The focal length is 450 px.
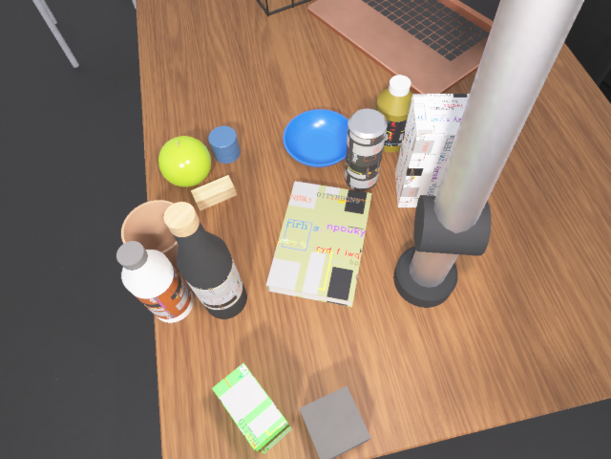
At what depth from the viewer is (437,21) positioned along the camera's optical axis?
0.880m

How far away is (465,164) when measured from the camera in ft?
1.286

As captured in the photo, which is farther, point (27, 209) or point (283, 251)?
point (27, 209)

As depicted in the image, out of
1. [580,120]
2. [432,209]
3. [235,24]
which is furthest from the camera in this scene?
[235,24]

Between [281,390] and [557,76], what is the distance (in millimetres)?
728

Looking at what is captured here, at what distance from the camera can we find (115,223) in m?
1.728

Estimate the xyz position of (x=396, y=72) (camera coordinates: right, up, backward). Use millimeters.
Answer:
(166, 286, -819)

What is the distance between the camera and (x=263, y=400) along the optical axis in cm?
47.9

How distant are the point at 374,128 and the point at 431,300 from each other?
23.9 cm

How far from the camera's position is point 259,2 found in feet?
3.084

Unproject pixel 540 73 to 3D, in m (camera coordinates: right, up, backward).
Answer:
(0.162, 0.107, -0.309)

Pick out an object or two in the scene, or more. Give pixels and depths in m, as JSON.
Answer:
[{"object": "cylinder", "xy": [224, 144], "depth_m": 0.713}, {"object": "bowl", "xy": [317, 138], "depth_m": 0.762}, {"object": "bottle", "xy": [395, 111], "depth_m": 0.669}, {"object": "block", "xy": [214, 192], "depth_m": 0.690}]

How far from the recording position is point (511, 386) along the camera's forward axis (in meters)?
0.563

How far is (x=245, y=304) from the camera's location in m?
0.628

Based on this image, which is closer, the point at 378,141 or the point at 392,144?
the point at 378,141

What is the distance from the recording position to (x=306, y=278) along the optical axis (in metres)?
0.619

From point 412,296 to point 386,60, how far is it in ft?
1.537

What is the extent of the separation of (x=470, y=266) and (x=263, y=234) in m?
0.304
